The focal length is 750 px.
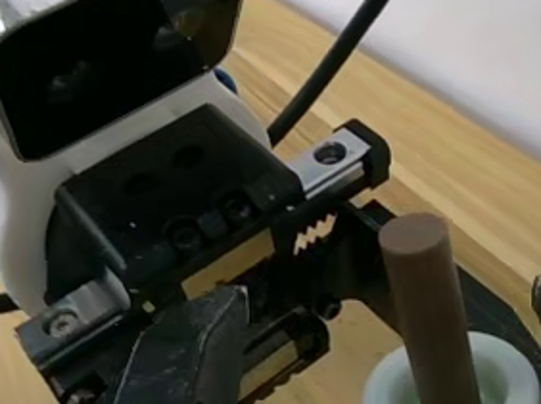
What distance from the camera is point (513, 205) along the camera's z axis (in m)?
0.326

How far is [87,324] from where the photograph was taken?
0.127m

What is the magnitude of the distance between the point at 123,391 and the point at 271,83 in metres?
0.390

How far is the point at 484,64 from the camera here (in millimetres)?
376

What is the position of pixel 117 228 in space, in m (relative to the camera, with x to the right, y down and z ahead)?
(-0.026, 0.005, 0.131)

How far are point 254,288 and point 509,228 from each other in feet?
0.673

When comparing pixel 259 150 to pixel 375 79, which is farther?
pixel 375 79

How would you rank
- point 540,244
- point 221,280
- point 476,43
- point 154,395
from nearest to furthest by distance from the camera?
point 154,395 → point 221,280 → point 540,244 → point 476,43

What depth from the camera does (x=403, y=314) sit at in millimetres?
84

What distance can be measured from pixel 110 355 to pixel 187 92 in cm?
5.5

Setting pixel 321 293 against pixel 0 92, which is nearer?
pixel 0 92

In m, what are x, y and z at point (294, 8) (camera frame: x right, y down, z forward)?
(0.017, -0.134, 0.526)

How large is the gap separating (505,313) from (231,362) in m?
0.071

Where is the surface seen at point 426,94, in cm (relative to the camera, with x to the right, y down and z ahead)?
(8.4, -5.7, 40.0)

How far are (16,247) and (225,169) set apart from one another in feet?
0.152

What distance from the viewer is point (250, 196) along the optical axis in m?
0.132

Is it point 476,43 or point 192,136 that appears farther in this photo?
point 476,43

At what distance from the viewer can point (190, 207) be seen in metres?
0.132

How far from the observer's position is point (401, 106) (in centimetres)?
40.0

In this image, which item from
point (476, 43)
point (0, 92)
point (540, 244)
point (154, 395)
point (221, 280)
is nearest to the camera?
point (154, 395)

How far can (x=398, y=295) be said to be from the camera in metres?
0.083

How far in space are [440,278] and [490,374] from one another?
0.069 ft

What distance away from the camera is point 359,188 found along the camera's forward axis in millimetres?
141
